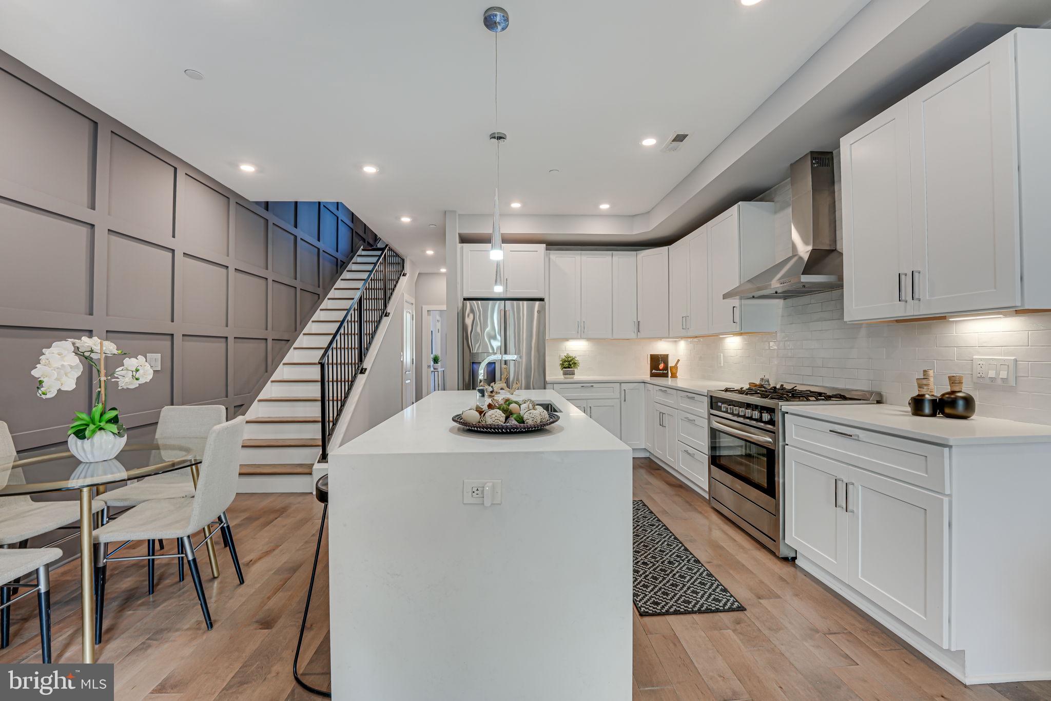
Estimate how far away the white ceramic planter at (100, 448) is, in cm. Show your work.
Opposite edges: (68, 447), (126, 439)
Actual span ~ 26.1 cm
Span in pixels = sqrt((126 - 68)**2 + (447 - 439)**2) = 59 px
Focal length ~ 450 px
Depth = focal length * actual span / span in pixels = 450 * 26.1 / 59 = 199.1 cm
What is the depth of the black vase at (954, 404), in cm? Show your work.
Opposite edges: (938, 403), (975, 403)
Actual span ~ 16.9 cm
Span in pixels = 975 - 938 = 37 px
Depth = focal length * actual span / span in pixels = 450 * 16.9 / 37 = 205.5 cm
